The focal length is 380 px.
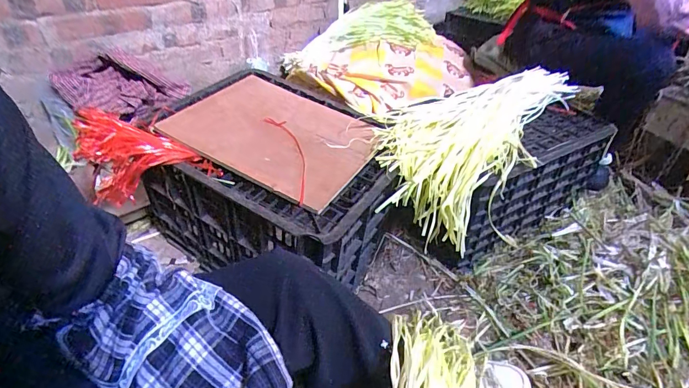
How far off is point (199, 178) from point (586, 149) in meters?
0.859

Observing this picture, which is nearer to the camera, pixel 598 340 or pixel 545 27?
pixel 598 340

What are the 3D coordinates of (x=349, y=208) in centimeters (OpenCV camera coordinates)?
(0.8, 2.4, 65.6)

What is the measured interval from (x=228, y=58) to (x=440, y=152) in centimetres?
85.3

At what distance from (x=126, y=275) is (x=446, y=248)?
0.721 meters

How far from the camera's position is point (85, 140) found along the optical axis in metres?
0.630

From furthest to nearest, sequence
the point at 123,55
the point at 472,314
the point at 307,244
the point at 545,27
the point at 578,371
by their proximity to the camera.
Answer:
the point at 545,27 > the point at 123,55 > the point at 472,314 > the point at 578,371 > the point at 307,244

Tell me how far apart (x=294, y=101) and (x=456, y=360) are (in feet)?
1.991

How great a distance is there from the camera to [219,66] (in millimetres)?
1293

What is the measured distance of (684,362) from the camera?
0.748 m

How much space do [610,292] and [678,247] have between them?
0.942 ft

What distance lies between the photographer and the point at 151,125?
2.525 ft

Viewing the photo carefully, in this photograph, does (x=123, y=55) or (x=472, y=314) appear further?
(x=123, y=55)

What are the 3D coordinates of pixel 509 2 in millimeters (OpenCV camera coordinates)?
(928, -1077, 2143)

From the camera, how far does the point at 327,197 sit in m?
0.627

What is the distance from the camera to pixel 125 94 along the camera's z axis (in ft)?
3.177

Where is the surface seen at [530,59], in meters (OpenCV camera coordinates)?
(0.587, -0.426, 1.204)

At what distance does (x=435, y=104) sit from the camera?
892 millimetres

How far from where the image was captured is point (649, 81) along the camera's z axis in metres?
1.173

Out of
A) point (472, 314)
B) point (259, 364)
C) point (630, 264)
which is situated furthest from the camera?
point (630, 264)

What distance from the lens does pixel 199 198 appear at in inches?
27.62

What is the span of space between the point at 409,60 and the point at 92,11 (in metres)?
0.923
